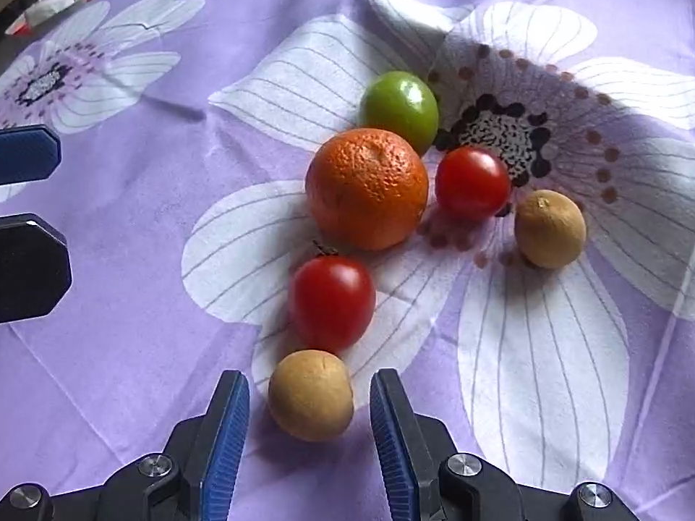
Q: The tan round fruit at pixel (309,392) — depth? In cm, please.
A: The camera is 11.3 cm from the tan round fruit at pixel (309,392).
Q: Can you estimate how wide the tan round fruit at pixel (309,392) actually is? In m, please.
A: I'd estimate 0.023 m.
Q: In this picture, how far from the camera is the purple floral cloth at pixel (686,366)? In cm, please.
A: I'd say 10.8 cm.
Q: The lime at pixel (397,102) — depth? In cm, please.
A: The camera is 16.0 cm from the lime at pixel (397,102).
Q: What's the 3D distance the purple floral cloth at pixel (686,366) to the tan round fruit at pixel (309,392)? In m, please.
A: That's roughly 0.126 m.
